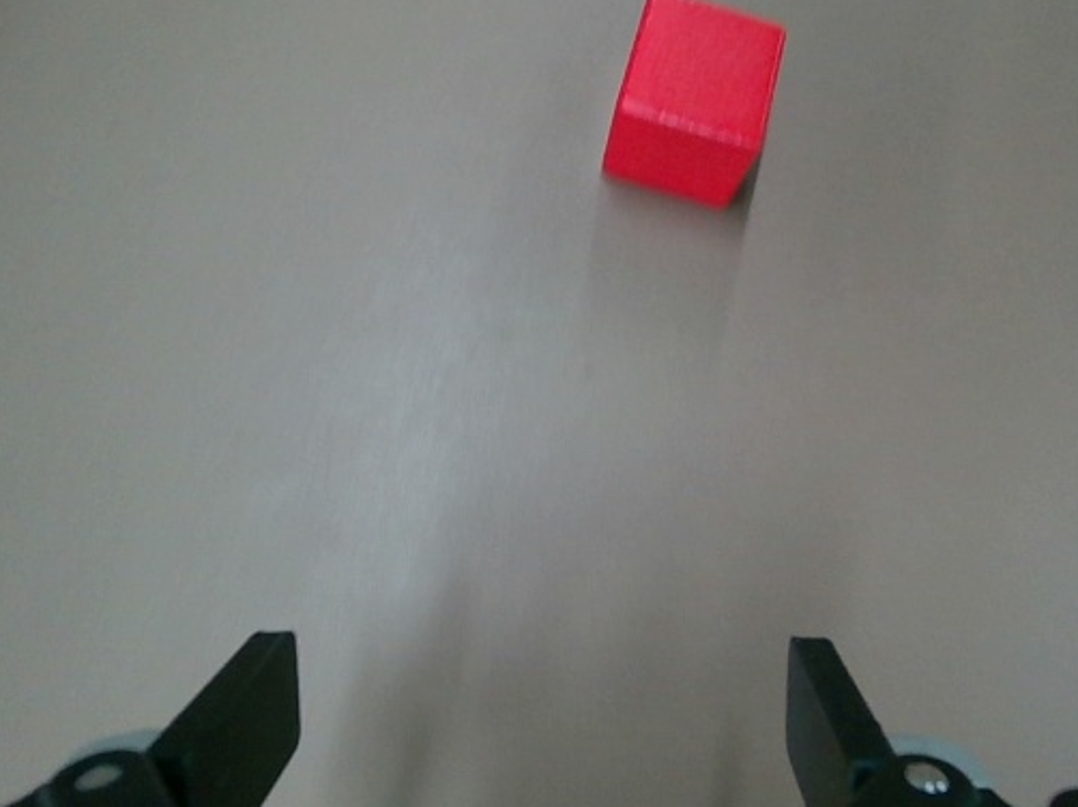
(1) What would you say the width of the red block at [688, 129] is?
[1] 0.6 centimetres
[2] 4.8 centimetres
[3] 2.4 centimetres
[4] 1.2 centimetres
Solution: 2
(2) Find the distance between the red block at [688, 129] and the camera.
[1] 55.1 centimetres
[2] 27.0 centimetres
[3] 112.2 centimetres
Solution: 2
